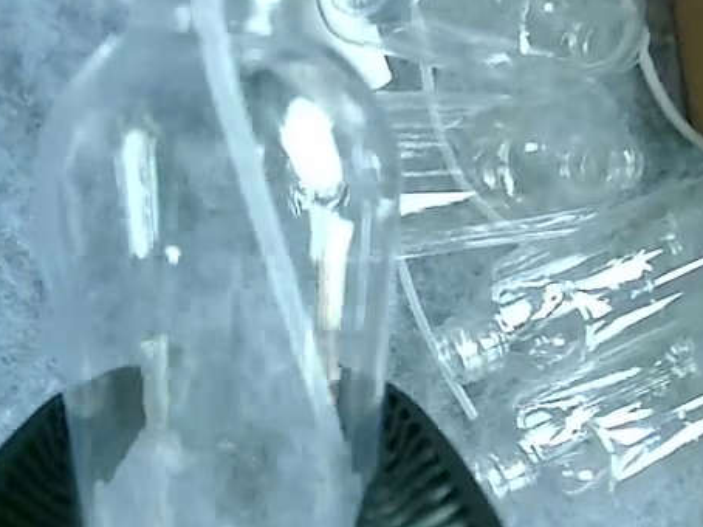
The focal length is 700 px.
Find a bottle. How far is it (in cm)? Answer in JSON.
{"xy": [144, 192], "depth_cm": 15.7}
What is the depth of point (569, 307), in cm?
23.8
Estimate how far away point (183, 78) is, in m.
0.160
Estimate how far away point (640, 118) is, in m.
0.238
